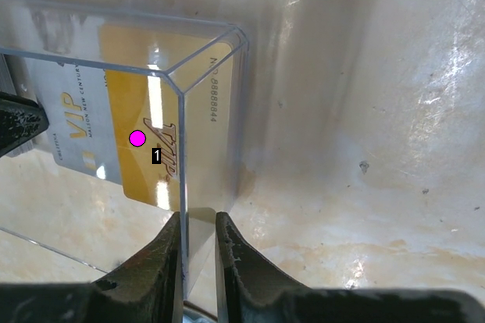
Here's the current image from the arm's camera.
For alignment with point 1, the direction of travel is left.
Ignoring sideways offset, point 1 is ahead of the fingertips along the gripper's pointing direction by 0.030 meters.
